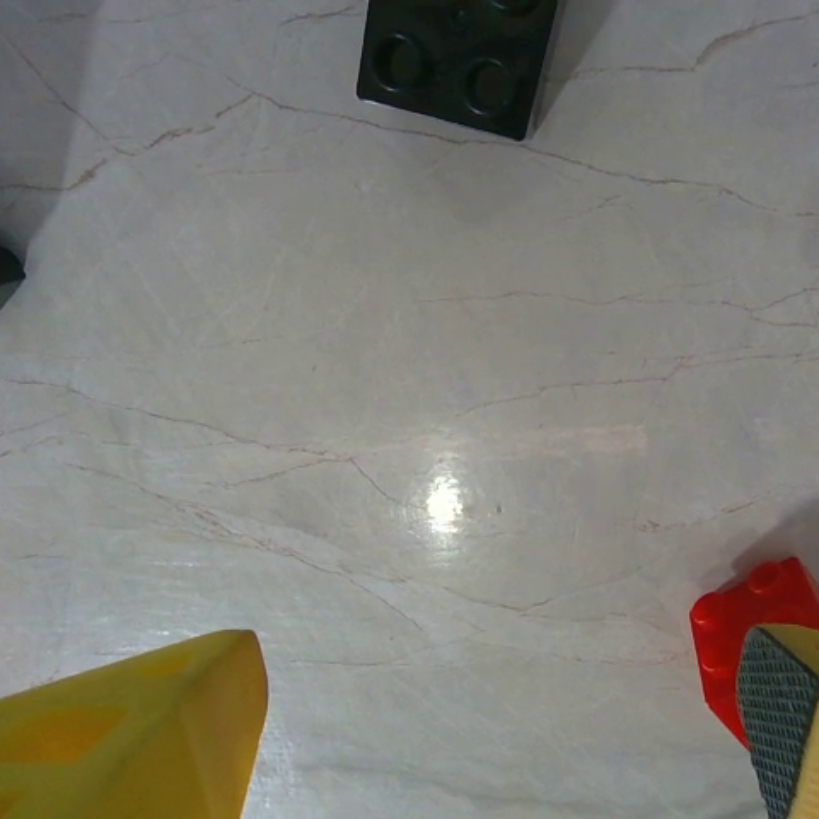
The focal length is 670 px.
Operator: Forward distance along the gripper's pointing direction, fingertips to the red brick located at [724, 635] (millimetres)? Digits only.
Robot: 51
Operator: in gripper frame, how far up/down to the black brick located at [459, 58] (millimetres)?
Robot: up by 76
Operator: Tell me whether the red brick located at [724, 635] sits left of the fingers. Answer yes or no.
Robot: No
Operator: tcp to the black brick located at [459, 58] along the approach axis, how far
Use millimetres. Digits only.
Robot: 60
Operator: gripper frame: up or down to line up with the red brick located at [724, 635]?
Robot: down
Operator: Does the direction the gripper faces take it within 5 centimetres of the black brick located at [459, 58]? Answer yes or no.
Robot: No
